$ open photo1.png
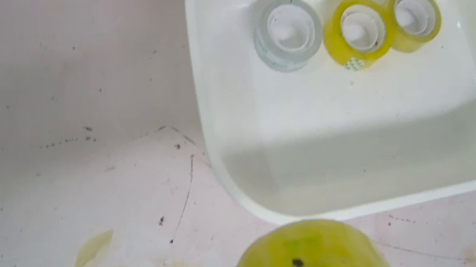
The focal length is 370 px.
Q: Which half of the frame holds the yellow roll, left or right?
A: right
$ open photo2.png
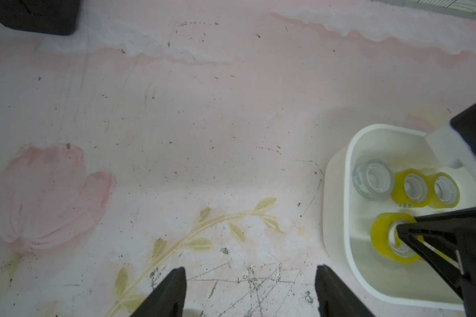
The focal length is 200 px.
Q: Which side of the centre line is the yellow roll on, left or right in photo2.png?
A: right
